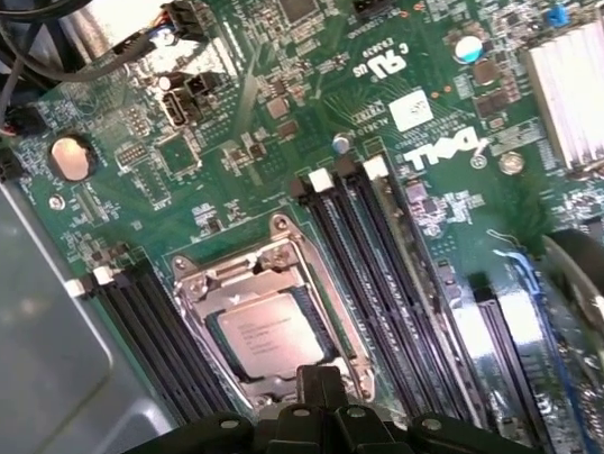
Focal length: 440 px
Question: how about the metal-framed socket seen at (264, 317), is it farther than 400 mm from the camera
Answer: no

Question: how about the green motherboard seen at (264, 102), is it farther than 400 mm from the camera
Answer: no

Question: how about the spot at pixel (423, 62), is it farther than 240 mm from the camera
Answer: no

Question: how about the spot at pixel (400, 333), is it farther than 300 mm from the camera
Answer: no

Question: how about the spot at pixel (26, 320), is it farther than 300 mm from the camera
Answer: no

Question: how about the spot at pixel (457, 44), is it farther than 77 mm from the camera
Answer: yes

